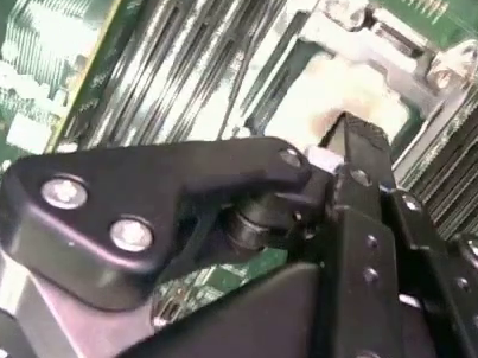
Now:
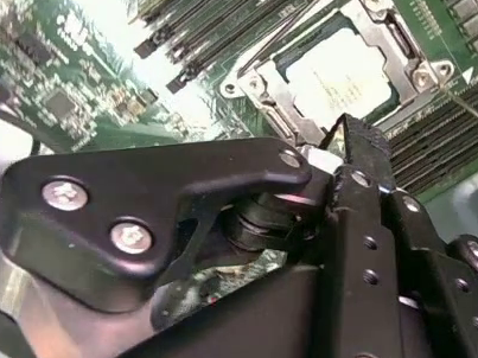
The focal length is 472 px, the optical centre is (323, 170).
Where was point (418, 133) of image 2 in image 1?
[463, 144]
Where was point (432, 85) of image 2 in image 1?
[459, 81]
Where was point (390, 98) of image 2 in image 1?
[410, 118]
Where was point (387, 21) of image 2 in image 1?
[368, 24]
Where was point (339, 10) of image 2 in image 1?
[299, 35]
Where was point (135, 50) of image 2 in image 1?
hidden
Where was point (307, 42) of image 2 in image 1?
[277, 89]
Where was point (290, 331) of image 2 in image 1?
on the gripper
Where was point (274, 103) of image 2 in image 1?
hidden
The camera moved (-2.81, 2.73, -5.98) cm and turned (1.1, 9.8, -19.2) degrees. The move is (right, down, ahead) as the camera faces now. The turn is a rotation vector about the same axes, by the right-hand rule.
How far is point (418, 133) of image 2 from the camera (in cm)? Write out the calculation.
In image 1: (463, 144)
Lens distortion: small
Corrected for the turn = (463, 144) rotated by (-1.1, -9.8, 19.2) degrees = (379, 186)
Parallax in y = 186 − 133 = 53 px
Pixels from centre = 186 − 170 = 16 px
Depth = (focal length × move down − pixels from centre × move ahead) ÷ parallax = (472 × 2.73 − 16 × (-5.98)) ÷ 53 = (1288.56 − (-95.68)) ÷ 53 = 1384.24 ÷ 53 = 26.1 cm
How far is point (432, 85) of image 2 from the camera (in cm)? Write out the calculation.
In image 1: (459, 81)
Lens distortion: small
Corrected for the turn = (459, 81) rotated by (-1.1, -9.8, 19.2) degrees = (395, 128)
Parallax in y = 128 − 85 = 43 px
Pixels from centre = 128 − 170 = -42 px
Depth = (focal length × move down − pixels from centre × move ahead) ÷ parallax = (472 × 2.73 − (-42) × (-5.98)) ÷ 43 = (1288.56 − 251.16) ÷ 43 = 1037.4 ÷ 43 = 24.1 cm
